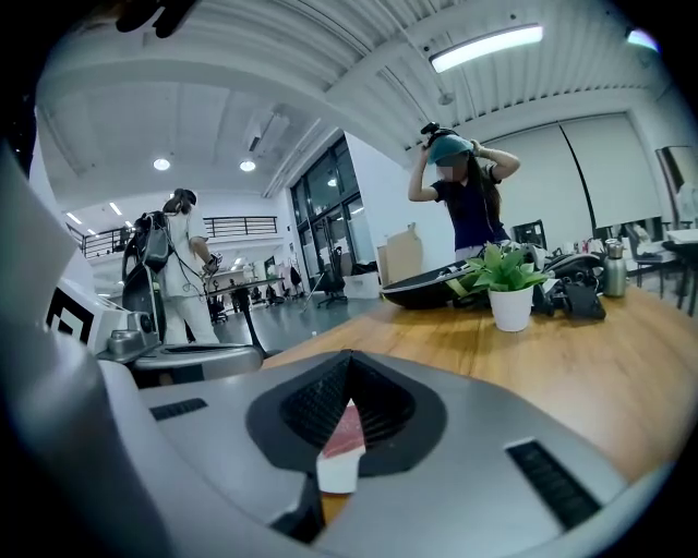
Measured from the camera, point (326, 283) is 353 cm away.
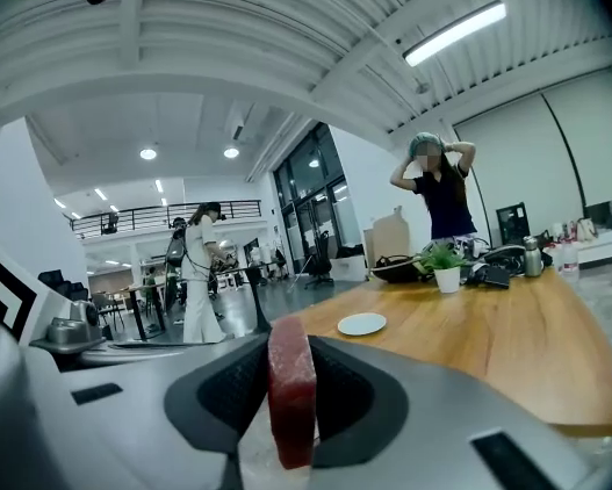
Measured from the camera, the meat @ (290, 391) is 7 cm away.
